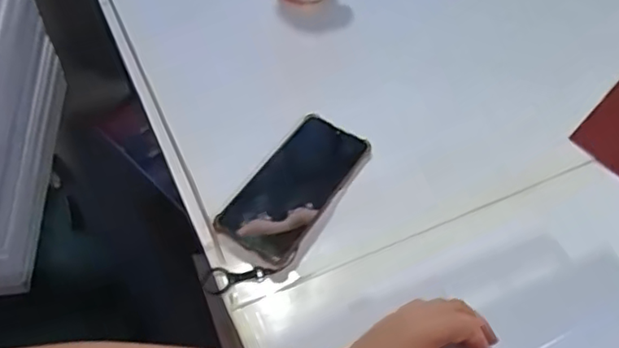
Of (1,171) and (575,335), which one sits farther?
(1,171)

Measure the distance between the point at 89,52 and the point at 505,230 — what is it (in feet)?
4.418

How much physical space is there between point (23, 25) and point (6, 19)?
0.188 ft

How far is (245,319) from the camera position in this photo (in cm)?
53.2

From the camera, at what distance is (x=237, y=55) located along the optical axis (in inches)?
50.80

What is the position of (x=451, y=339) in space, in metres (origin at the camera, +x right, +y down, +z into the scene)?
(0.109, 0.127, 0.459)

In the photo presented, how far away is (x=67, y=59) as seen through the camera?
1.656 m

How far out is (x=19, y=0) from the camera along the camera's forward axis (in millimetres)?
798

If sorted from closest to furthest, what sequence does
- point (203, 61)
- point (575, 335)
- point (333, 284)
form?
point (575, 335)
point (333, 284)
point (203, 61)

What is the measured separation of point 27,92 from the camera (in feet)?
2.698

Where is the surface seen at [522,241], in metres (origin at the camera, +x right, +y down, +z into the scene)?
(0.213, 0.068, 0.591)

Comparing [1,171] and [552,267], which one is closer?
[552,267]

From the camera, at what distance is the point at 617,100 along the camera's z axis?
69.2cm

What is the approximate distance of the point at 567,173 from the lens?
63.9 centimetres

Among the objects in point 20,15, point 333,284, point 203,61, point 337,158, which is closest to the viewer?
point 333,284

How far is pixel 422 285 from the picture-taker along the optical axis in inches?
21.51

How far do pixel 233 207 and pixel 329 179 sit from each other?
9.9cm

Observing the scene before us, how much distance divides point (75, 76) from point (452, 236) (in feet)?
4.570

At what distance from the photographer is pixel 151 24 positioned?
1.268 m

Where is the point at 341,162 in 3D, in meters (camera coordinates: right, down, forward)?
(0.033, -0.012, 0.612)

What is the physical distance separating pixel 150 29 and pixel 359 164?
0.811 meters

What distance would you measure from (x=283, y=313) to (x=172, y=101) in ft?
2.887

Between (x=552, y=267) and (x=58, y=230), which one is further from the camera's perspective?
(x=58, y=230)
